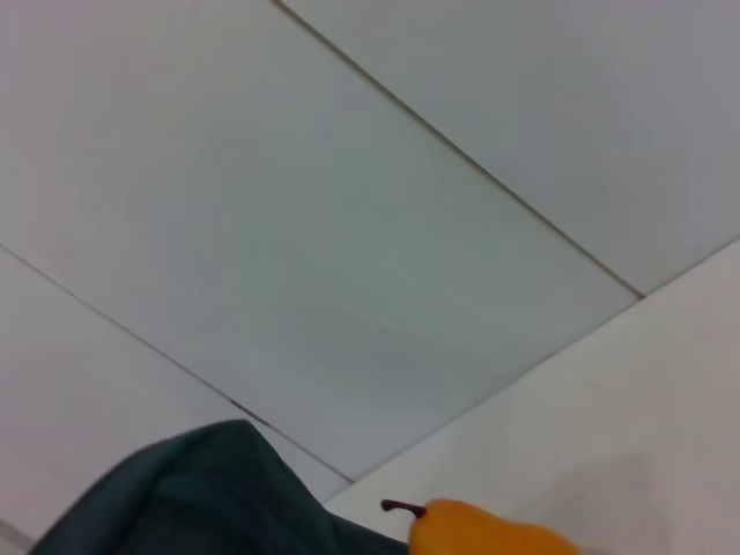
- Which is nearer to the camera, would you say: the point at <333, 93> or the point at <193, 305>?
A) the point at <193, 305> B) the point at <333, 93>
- B
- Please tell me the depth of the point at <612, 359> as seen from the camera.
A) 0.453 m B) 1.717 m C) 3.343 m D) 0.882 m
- A
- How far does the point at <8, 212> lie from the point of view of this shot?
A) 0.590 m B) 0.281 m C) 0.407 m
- A
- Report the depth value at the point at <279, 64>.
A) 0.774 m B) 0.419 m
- B
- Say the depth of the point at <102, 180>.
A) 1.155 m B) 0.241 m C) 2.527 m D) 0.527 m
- D
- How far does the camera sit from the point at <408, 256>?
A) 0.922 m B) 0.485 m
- B
